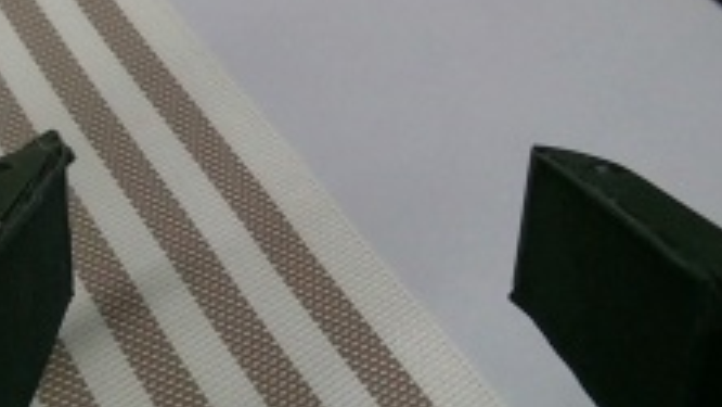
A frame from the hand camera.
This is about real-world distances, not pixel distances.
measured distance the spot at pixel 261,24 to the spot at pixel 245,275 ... 90 millimeters
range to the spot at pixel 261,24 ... 231 millimeters
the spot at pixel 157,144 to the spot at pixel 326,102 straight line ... 54 millimeters
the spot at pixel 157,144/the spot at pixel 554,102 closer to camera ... the spot at pixel 157,144
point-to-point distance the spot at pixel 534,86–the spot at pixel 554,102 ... 8 millimeters
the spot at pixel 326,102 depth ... 220 millimeters
